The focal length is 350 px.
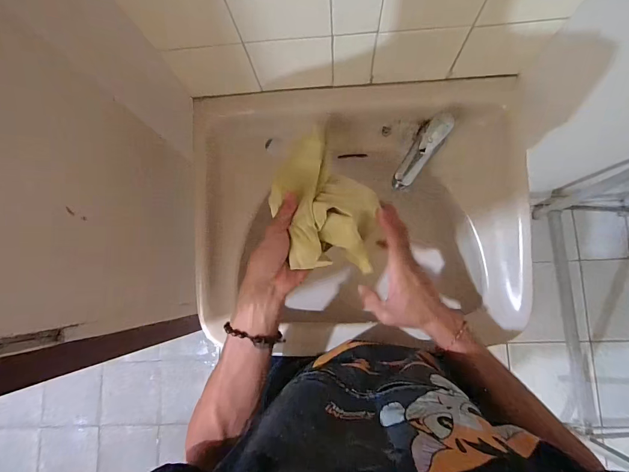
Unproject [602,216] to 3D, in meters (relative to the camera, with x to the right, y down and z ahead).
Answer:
(1.109, -0.075, 1.339)

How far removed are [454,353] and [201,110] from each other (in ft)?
1.641

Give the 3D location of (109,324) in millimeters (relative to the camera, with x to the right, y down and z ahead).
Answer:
(-321, 138, 547)

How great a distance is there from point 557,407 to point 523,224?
3.885 feet

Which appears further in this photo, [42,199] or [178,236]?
[178,236]

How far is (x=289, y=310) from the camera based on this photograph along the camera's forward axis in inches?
23.87

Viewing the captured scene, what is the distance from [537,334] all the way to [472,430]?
139.3cm

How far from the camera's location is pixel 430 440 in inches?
10.38

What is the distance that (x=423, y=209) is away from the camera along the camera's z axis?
0.639 metres

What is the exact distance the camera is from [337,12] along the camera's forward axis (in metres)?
0.380

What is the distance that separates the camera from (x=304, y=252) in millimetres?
395

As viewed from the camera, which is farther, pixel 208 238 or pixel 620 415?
pixel 620 415

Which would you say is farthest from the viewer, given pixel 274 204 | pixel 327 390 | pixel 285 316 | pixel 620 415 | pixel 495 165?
pixel 620 415

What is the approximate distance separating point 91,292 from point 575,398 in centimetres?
154.7

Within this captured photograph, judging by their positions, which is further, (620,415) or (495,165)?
(620,415)

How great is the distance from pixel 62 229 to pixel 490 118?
2.084 ft

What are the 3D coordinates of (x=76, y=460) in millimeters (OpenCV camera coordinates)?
(-1110, 1043, 1621)

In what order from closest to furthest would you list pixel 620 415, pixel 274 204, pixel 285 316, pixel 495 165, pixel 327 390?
pixel 327 390
pixel 274 204
pixel 495 165
pixel 285 316
pixel 620 415

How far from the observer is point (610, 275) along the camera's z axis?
1.370m

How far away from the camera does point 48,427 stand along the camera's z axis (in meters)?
1.577

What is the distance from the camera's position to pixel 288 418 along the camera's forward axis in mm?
330

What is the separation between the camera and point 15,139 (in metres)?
0.397

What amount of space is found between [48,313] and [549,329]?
62.38 inches
